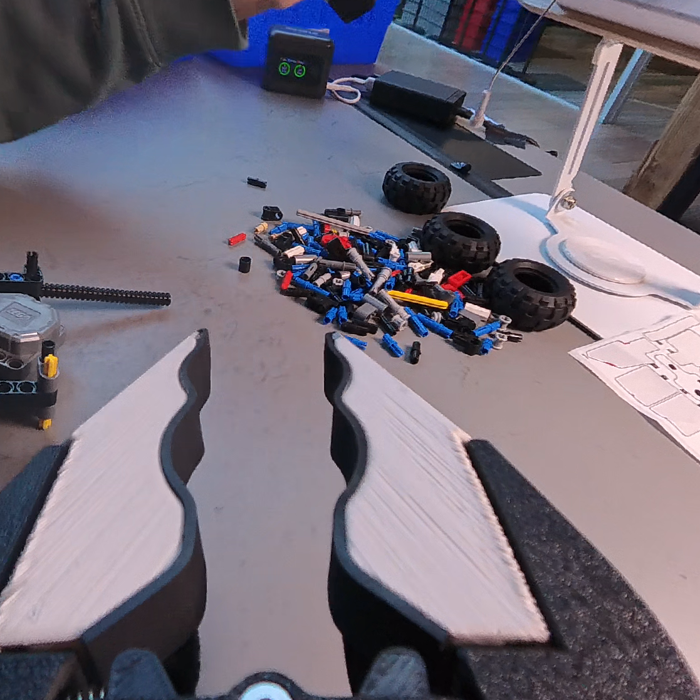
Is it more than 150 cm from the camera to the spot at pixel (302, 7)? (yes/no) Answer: no
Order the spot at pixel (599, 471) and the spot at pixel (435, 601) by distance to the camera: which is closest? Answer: the spot at pixel (435, 601)
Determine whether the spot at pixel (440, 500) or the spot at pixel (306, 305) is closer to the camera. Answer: the spot at pixel (440, 500)
